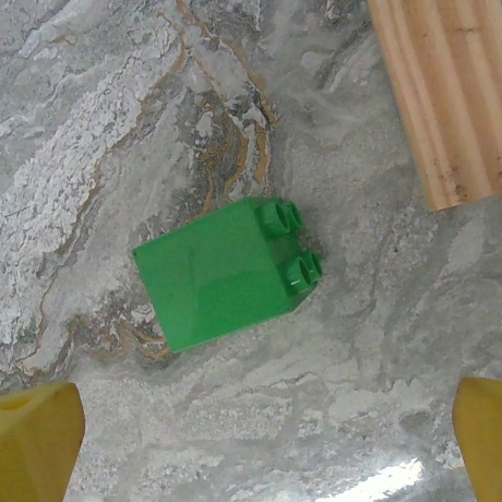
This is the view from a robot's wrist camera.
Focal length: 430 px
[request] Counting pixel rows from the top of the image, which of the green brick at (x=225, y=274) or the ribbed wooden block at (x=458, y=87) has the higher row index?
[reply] the green brick
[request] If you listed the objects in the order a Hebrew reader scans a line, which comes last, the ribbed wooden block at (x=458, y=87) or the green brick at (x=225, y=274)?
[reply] the green brick
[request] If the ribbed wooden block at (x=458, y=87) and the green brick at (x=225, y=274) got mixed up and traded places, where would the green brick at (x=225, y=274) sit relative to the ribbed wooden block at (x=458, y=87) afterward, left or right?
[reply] right
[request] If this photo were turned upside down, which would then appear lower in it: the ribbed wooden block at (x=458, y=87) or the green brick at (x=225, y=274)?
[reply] the ribbed wooden block
